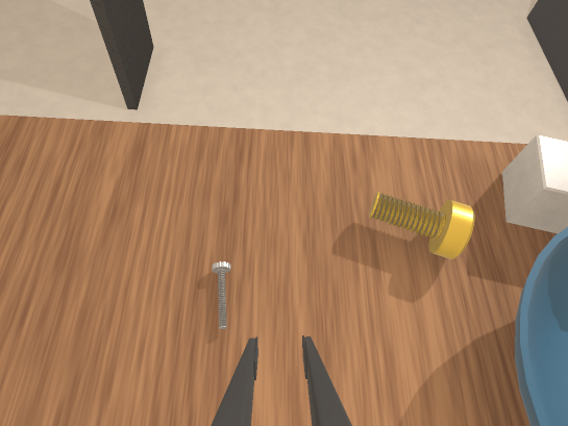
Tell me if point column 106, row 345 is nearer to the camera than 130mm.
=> No.
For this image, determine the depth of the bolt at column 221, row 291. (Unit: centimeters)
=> 20.4cm.
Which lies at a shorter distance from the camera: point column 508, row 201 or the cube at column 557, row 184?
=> The cube at column 557, row 184.
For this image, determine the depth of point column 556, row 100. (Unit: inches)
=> 65.3in.
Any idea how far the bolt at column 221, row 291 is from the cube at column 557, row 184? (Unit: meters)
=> 0.181m.
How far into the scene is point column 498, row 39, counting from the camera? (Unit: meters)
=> 1.833m.
